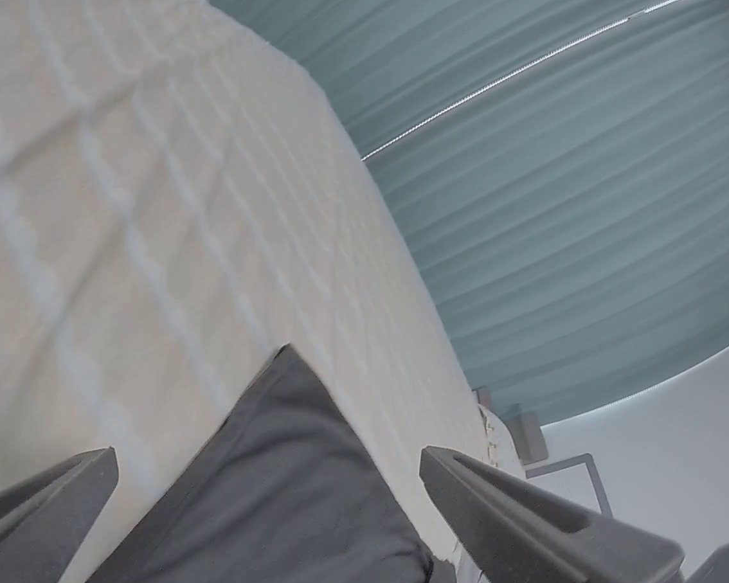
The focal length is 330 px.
depth reading for the spot at column 471, row 285 (cm):
162.9
est. distance the spot at column 225, row 60 to the spot at column 177, row 557 (cm):
61.7
Euclidean distance the spot at column 491, row 145 to the spot at column 365, row 195 (cm):
80.3
Euclidean the spot at column 269, row 278–the spot at column 471, row 285 (cm):
144.7
nearer the camera, the spot at column 478, row 503 or the spot at column 365, row 195:
spot at column 478, row 503
distance camera to the spot at column 269, row 278 (cm):
31.4
camera range to the spot at column 177, row 557 (cm):
12.8
